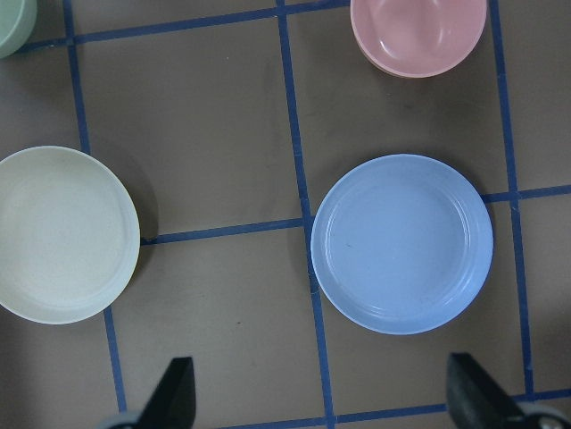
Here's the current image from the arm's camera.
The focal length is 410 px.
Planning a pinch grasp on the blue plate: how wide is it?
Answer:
Approximately 20.2cm.
